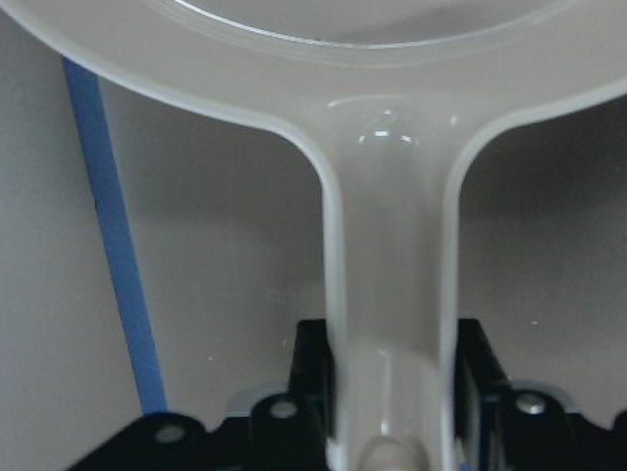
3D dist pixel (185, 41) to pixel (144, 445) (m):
0.107
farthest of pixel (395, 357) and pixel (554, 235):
pixel (554, 235)
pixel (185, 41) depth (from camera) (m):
0.168
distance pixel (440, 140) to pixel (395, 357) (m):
0.053
